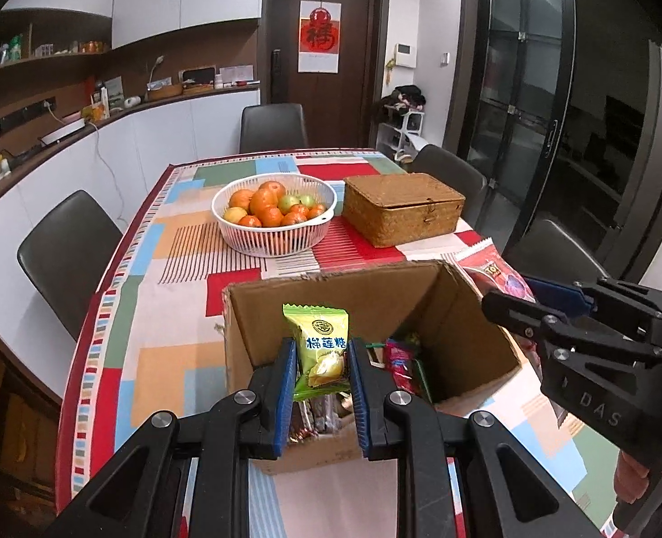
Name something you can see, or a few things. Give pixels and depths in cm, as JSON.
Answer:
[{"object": "closed wicker box", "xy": [404, 208], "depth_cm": 51.1}, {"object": "open cardboard box", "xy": [461, 330], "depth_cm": 27.2}, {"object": "green candy packet", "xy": [319, 346], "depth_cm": 11.3}, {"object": "red wrapper", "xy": [400, 364], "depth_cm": 30.9}]

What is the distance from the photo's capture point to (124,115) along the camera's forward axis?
1181 mm

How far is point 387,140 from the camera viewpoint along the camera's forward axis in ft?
6.938

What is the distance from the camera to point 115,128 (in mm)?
1088

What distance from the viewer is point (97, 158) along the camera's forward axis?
948 millimetres

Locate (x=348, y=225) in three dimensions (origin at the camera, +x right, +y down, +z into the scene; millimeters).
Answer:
(39, -98, 615)

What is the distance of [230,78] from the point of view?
60.50 inches

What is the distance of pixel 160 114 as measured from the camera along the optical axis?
4.462ft

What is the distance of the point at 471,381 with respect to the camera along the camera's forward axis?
0.253 meters

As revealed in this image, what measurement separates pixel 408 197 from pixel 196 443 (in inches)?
21.73

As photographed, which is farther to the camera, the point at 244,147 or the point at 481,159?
the point at 481,159

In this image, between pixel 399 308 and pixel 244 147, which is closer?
pixel 399 308

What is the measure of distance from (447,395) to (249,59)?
2186mm

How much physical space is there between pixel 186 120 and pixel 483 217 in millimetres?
2079

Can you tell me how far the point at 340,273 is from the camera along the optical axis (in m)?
0.260

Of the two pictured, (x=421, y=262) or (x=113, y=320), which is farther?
(x=113, y=320)

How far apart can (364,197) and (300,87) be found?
1967 millimetres

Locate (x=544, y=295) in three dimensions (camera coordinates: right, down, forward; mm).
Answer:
(131, 15, 132)
